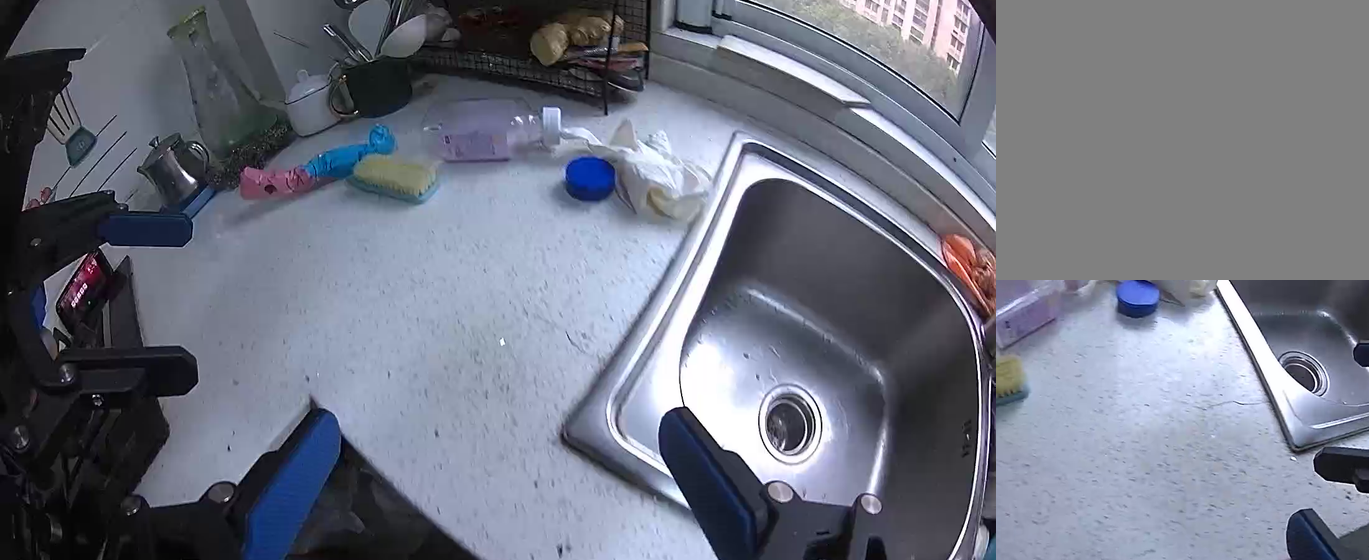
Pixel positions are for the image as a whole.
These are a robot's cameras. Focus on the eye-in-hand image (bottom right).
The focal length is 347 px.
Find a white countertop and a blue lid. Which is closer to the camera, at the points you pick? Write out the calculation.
White countertop: pixel (1132, 453), depth ≈ 28.2 cm
Blue lid: pixel (1138, 298), depth ≈ 35.8 cm
Comparison: 28.2 < 35.8
Closer: white countertop
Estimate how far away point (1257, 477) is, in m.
0.275
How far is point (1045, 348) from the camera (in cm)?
33.7
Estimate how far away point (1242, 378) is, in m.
0.331
